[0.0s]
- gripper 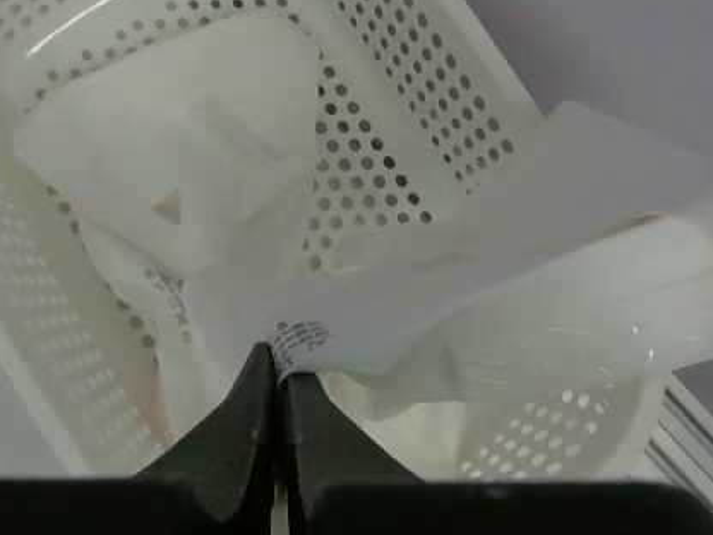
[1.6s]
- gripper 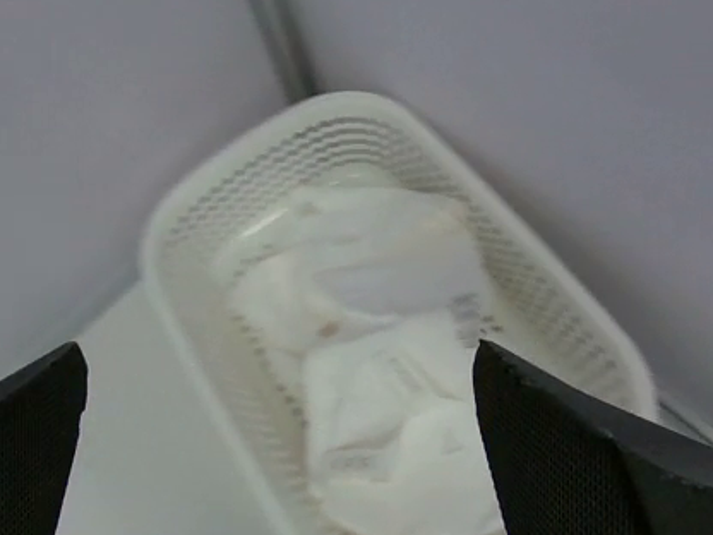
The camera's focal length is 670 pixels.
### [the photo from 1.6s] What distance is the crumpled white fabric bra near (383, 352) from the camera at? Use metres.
0.457 m

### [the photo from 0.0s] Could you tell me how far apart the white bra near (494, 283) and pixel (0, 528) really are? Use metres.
0.129 m

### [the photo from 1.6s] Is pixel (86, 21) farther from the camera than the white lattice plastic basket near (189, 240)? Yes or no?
no

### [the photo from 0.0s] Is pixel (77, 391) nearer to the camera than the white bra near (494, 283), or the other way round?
the white bra near (494, 283)

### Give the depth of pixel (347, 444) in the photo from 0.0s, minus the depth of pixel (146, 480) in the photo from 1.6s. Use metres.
-0.421 m

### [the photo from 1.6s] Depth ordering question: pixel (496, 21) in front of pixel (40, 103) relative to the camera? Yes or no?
yes

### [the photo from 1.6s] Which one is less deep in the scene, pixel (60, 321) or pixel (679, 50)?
pixel (679, 50)

